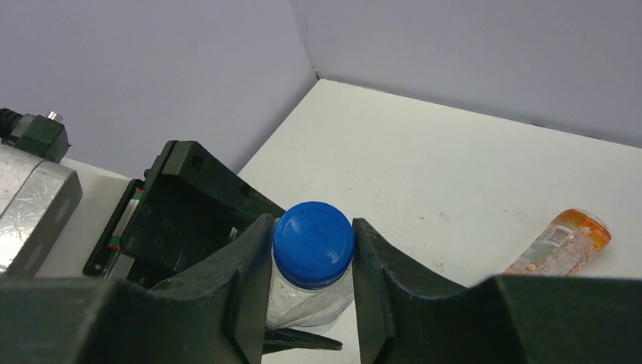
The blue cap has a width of 2.9 centimetres.
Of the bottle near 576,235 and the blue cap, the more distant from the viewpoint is the bottle.
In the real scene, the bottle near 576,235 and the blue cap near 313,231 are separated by 49.3 centimetres, point to point.
